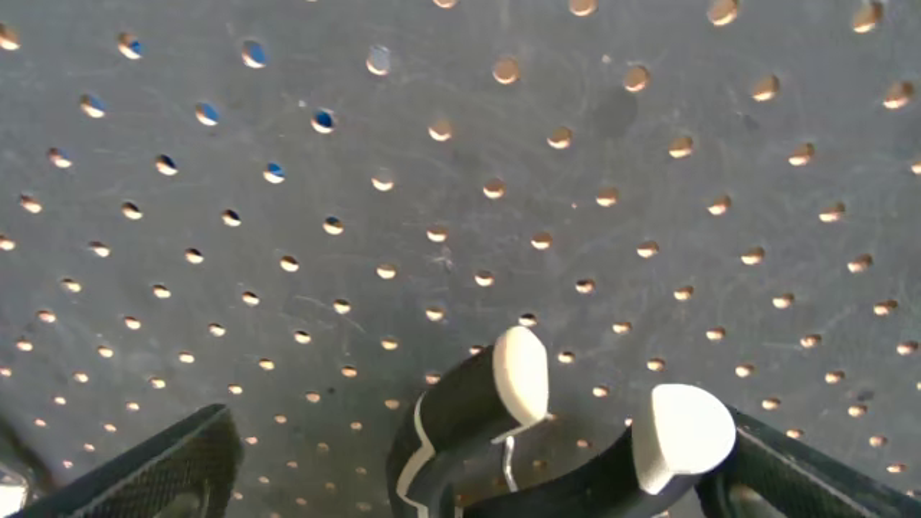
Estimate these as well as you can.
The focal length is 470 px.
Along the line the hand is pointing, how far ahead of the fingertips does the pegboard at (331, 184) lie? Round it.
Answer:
3 centimeters
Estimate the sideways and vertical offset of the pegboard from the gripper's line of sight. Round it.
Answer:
3 centimeters left, 4 centimeters up
